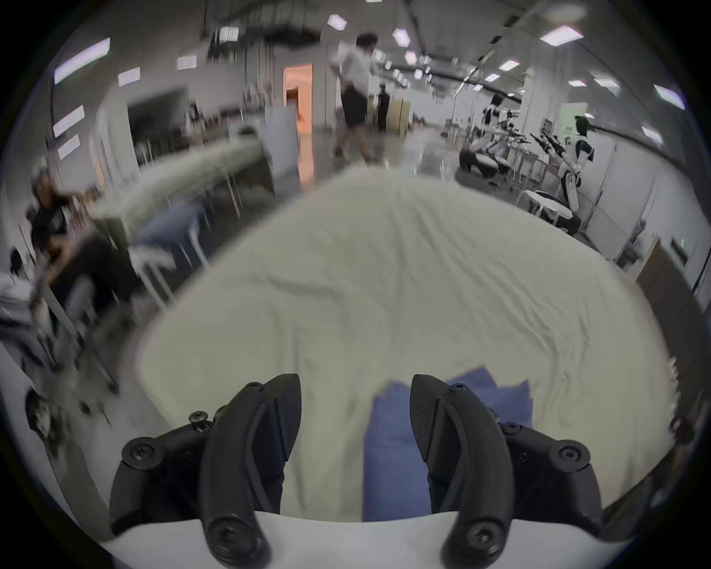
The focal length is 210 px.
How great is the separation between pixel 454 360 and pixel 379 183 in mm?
749

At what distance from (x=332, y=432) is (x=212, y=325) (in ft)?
0.866

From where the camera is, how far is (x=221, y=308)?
33.3 cm

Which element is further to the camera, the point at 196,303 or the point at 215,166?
the point at 215,166

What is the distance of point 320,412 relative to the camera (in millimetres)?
225

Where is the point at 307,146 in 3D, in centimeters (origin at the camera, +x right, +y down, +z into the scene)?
(-115.8, -336.2, 428.5)

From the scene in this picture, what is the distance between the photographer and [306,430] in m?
0.208

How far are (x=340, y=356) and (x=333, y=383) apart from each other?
40 millimetres

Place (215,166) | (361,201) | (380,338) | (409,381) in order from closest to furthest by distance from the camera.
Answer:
(409,381) → (380,338) → (361,201) → (215,166)

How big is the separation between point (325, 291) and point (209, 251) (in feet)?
4.600

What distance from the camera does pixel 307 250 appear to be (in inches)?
17.70

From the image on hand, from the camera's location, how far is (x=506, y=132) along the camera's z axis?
2.229 m

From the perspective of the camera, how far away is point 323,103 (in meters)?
4.957

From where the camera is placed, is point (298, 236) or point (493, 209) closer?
point (298, 236)

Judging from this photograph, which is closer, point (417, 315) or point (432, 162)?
point (417, 315)

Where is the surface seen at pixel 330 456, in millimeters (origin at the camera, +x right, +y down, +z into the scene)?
(-28, 194, 187)

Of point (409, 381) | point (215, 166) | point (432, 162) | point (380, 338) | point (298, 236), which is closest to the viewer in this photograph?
point (409, 381)

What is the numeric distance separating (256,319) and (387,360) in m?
0.216

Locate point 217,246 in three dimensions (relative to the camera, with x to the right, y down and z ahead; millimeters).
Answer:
(-1024, -291, 1331)

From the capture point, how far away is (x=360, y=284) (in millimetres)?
381

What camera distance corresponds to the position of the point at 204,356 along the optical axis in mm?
265

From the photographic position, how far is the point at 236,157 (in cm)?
105.9

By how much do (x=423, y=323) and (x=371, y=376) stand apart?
4.74 inches
